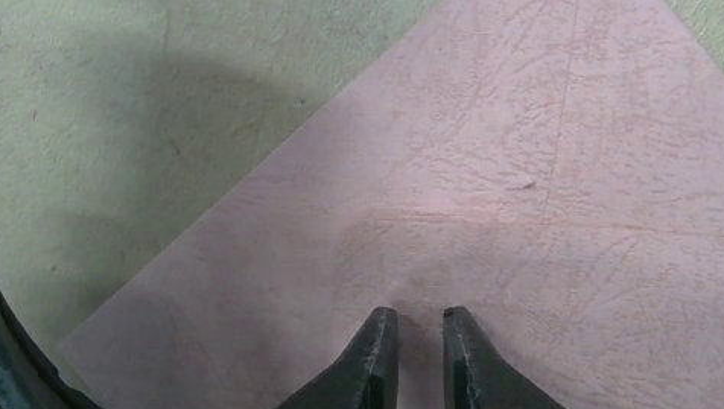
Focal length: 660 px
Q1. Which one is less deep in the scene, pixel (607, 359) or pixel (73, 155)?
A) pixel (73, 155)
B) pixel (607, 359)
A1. B

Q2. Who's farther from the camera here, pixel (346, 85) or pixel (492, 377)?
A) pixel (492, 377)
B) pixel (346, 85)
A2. B

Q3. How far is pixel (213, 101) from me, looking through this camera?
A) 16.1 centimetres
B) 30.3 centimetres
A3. A

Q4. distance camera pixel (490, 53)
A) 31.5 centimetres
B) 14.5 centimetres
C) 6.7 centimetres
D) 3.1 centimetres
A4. B

